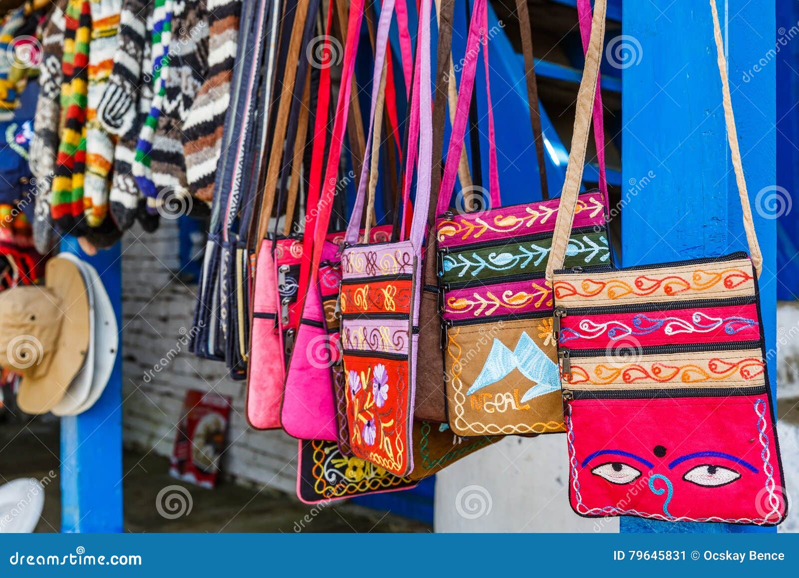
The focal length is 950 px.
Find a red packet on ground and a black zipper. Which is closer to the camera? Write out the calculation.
Red packet on ground: at (200, 438), depth ~ 285.1 cm
Black zipper: at (663, 393), depth ~ 91.6 cm
Compare the depths: 91.6 < 285.1
Closer to the camera: black zipper
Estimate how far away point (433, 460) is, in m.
1.093
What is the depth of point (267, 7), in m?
1.276
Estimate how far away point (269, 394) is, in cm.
120.2
